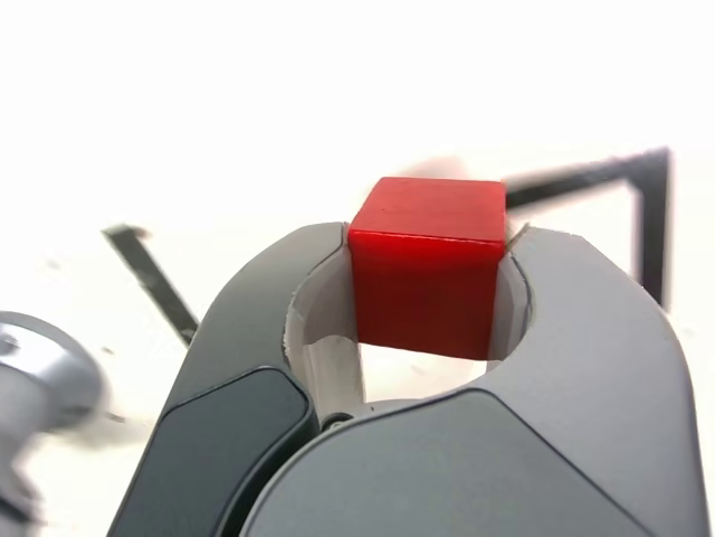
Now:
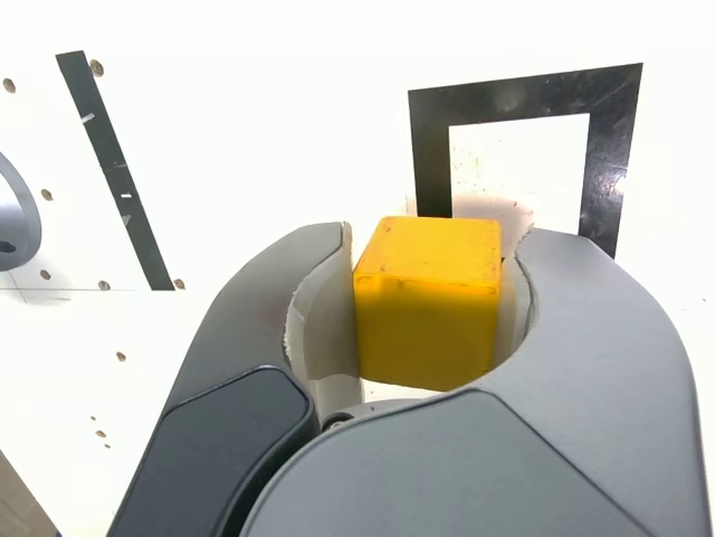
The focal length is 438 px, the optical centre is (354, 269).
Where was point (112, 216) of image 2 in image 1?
[176, 354]
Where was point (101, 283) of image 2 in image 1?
hidden
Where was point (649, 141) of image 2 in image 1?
[683, 196]
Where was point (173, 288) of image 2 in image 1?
hidden
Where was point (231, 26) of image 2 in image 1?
[278, 173]
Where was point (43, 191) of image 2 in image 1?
[103, 349]
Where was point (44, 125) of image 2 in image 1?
[92, 291]
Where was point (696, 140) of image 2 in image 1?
out of view
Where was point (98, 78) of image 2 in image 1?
[145, 241]
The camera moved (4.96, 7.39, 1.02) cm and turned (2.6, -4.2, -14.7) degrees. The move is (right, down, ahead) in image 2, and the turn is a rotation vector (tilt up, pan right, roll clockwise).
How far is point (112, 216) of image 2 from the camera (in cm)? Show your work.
Same point in image 1: (176, 354)
Lens distortion: small
Without the rotation = (176, 354) rotated by (-2.6, 4.2, 14.7) degrees = (193, 329)
Parallax in y = 329 - 216 = 113 px
Pixels from centre = 329 - 269 = 60 px
Depth = (focal length * move down - pixels from centre * move ahead) / parallax = (438 * 7.39 - 60 * 1.02) / 113 = (3236.82 - 61.2) / 113 = 3175.62 / 113 = 28.1 cm
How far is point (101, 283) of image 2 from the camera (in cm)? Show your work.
Same point in image 1: hidden, so can't triangulate
Depth by eye ≈ 31.3 cm
